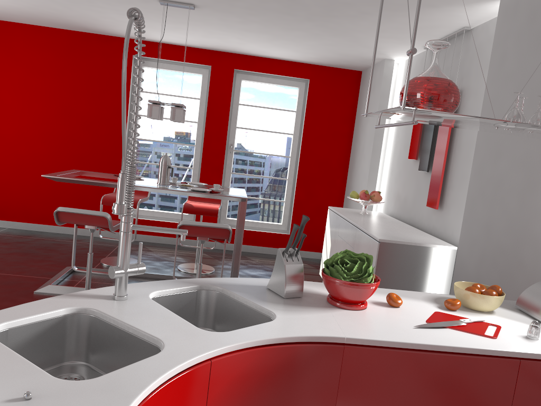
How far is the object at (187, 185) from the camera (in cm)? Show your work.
Edge pixels: (176, 185), (198, 185)
Real size: about 19.8 cm
Size in pixels = 198 - 176 = 22 px
Focal length: about 470 px
Depth = focal length * real size / size in pixels = 470 * 19.8 / 22 = 423.0 cm
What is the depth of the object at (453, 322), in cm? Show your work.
Edge pixels: (414, 327), (484, 319)
Real size: about 26.3 cm
Size in pixels = sqrt((484 - 414)^2 + (327 - 319)^2) = 70 px
Depth = focal length * real size / size in pixels = 470 * 26.3 / 70 = 176.6 cm
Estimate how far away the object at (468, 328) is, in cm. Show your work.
Edge pixels: (430, 316), (499, 332)
Real size: about 26.4 cm
Size in pixels = sqrt((499 - 430)^2 + (332 - 316)^2) = 71 px
Depth = focal length * real size / size in pixels = 470 * 26.4 / 71 = 174.8 cm
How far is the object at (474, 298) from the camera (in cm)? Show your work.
Edge pixels: (453, 286), (502, 303)
Real size: about 21.8 cm
Size in pixels = sqrt((502 - 453)^2 + (303 - 286)^2) = 52 px
Depth = focal length * real size / size in pixels = 470 * 21.8 / 52 = 197.0 cm
